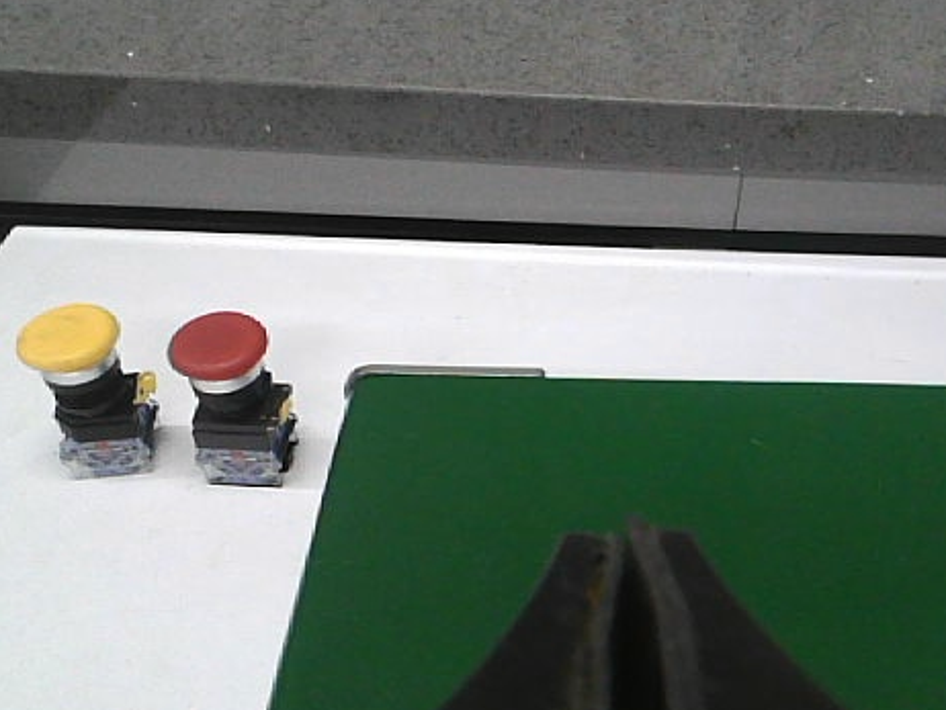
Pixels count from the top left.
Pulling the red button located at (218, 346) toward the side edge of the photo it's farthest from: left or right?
Right.
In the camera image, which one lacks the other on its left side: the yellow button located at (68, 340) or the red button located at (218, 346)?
The yellow button.
